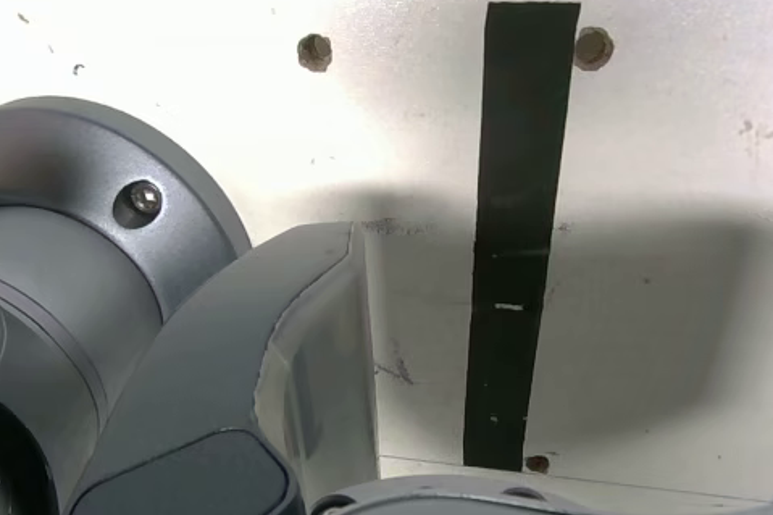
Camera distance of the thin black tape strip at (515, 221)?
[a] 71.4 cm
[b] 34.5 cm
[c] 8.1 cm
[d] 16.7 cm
[d] 16.7 cm
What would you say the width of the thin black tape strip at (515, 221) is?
2.0 cm
